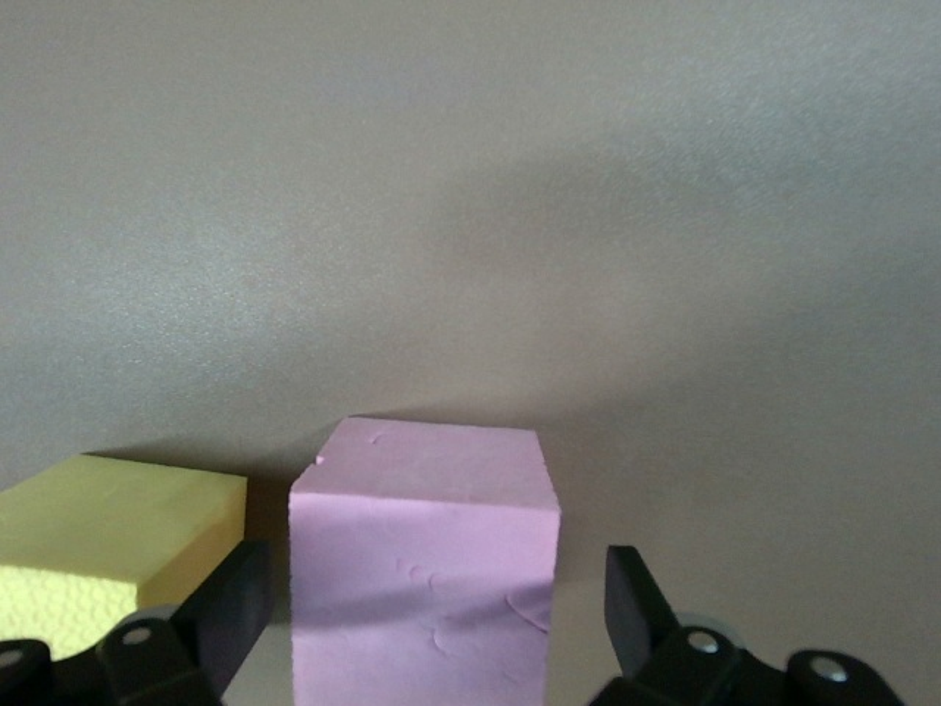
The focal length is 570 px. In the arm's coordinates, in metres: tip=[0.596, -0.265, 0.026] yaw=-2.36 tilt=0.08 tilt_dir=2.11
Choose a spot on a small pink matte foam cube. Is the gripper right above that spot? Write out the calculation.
Small pink matte foam cube: at (427, 522)
Spot straight below the gripper: (439, 574)
Gap right in the image ~ 0.001 m
Gap up in the image ~ 0.029 m
Image right, in the arm's axes = (cos(yaw), sin(yaw)) = (cos(-2.36), sin(-2.36)) = (-0.710, -0.704)
Image up, in the arm's axes = (-sin(yaw), cos(yaw)) = (0.704, -0.710)
Move = gap right * image right + gap up * image up = 0.001 * (-0.710, -0.704) + 0.029 * (0.704, -0.710) = (0.020, -0.021) m
Target = tip + move = (0.596, -0.265) + (0.020, -0.021) = (0.616, -0.286) m
Length of the move = sqrt(0.020**2 + (-0.021)**2) = 0.029 m
Lined up (within 0.02 m)? 0.029 >= 0.02, so no
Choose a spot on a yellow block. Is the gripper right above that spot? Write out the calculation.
Yellow block: at (106, 537)
Spot straight below the gripper: (439, 574)
Gap right in the image ~ -0.086 m
Gap up in the image ~ 0.018 m
Image right, in the arm's axes = (cos(yaw), sin(yaw)) = (cos(-2.36), sin(-2.36)) = (-0.710, -0.704)
Image up, in the arm's axes = (-sin(yaw), cos(yaw)) = (0.704, -0.710)
Move = gap right * image right + gap up * image up = -0.086 * (-0.710, -0.704) + 0.018 * (0.704, -0.710) = (0.074, 0.048) m
Target = tip + move = (0.596, -0.265) + (0.074, 0.048) = (0.670, -0.217) m
Length of the move = sqrt(0.074**2 + 0.048**2) = 0.088 m
Lined up (within 0.02 m)? 0.088 >= 0.02, so no
